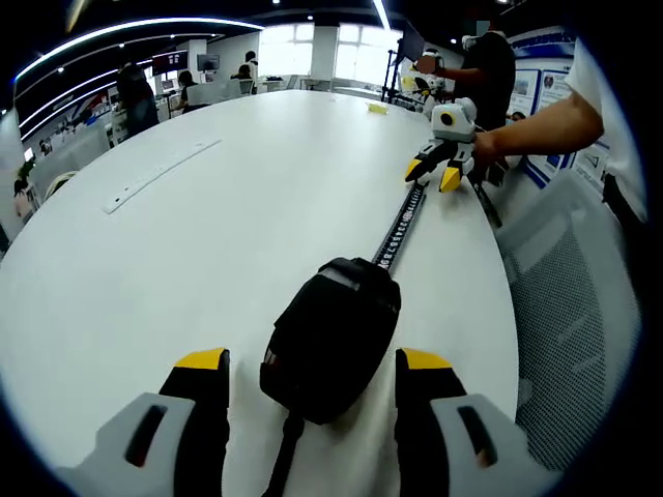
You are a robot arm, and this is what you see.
What's the straight distance from the surface at <322, 215> over to the surface at <422, 157>?
A: 82 cm
B: 42 cm
C: 11 cm
D: 21 cm
D
Estimate the distance from the camera to the surface at <383, 432>.
A: 15 cm
B: 10 cm
B
Find the real distance, not the image one, between the surface at <321, 177> and the surface at <493, 196>.
A: 385 cm
B: 152 cm
C: 242 cm
D: 611 cm
C
Need to know the nearer one: the surface at <322, 215> or the surface at <343, 140>.
A: the surface at <343, 140>
B: the surface at <322, 215>
B
In terms of distance from the camera, by what margin does the surface at <422, 157> exceed the surface at <280, 420>?
A: 20 cm
B: 14 cm
C: 9 cm
A
Is the surface at <321, 177> or the surface at <493, 196> the nearer one?
A: the surface at <493, 196>
B: the surface at <321, 177>
B
